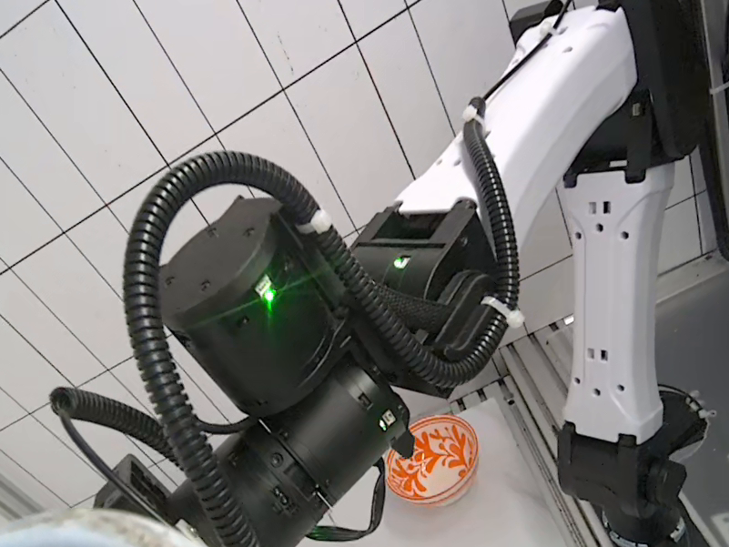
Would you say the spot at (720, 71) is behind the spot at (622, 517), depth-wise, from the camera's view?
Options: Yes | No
Yes
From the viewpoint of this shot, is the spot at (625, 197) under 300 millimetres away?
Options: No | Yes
No
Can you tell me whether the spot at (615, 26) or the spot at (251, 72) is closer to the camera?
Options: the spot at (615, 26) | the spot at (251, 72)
the spot at (615, 26)
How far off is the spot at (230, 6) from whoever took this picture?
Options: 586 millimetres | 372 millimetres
586 millimetres
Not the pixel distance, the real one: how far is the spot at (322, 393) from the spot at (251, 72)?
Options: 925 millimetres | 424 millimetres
424 millimetres
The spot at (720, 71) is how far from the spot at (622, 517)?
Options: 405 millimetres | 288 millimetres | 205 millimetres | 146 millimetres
405 millimetres
